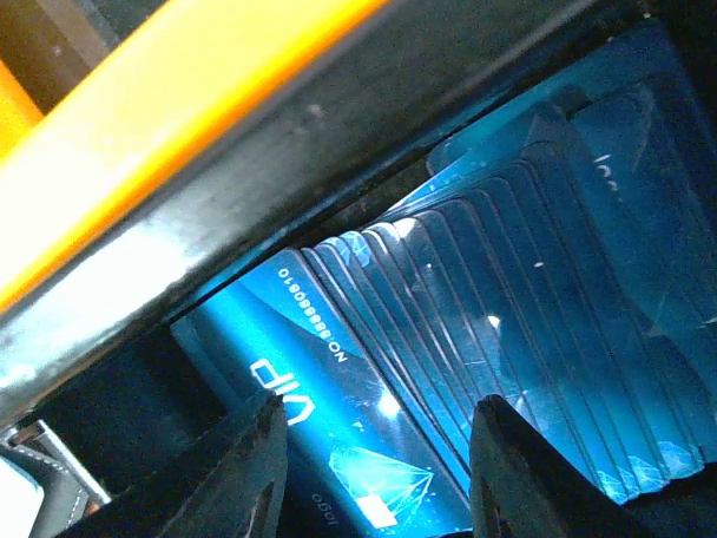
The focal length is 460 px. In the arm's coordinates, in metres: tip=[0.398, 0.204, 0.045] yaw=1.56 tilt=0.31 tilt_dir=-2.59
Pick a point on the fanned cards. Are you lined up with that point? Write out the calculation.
Fanned cards: pixel (377, 468)
Going straight down, the gripper lands at: (398, 365)
Offset right in the image: about -0.006 m
Offset up in the image: about -0.031 m
Image right, in the arm's axes = (cos(yaw), sin(yaw)) = (cos(1.56), sin(1.56)) = (0.011, 1.000)
Image up, in the arm's axes = (-sin(yaw), cos(yaw)) = (-1.000, 0.011)
Move = offset right * image right + offset up * image up = -0.006 * (0.011, 1.000) + (-0.031) * (-1.000, 0.011) = (0.031, -0.006) m
Goal = tip + move = (0.398, 0.204) + (0.031, -0.006) = (0.429, 0.198) m
Distance to move = sqrt(0.031^2 + (-0.006)^2) = 0.032 m
Lined up (within 0.02 m)? 0.032 >= 0.02, so no
